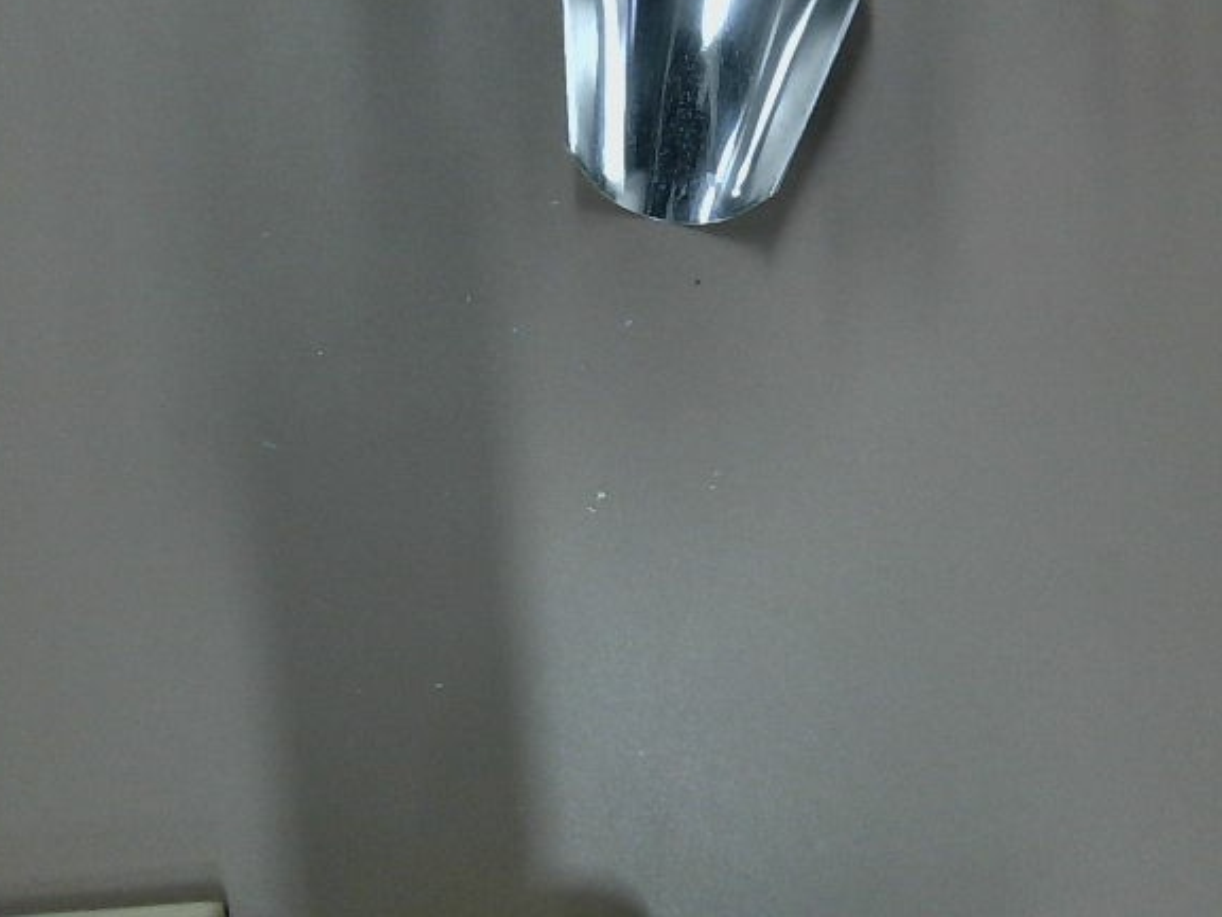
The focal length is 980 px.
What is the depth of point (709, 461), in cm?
33.8
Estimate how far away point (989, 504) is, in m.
0.339
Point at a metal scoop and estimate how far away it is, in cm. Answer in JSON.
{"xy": [707, 5], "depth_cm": 30.3}
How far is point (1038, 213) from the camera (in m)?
0.333
